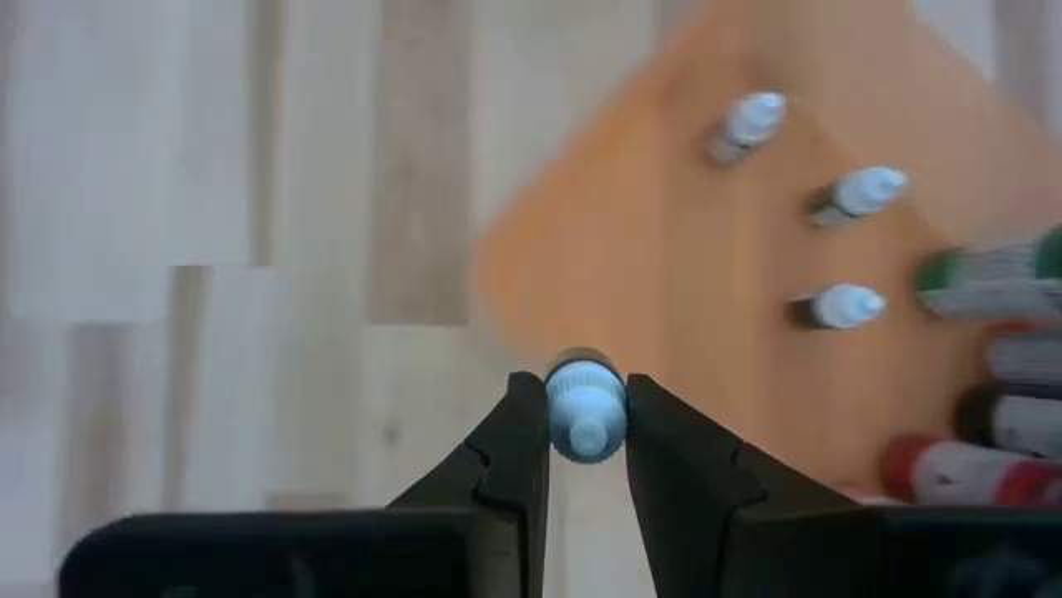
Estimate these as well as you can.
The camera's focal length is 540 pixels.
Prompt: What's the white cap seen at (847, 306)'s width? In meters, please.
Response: 0.02 meters.

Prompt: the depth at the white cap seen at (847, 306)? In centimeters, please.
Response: 22 centimeters.

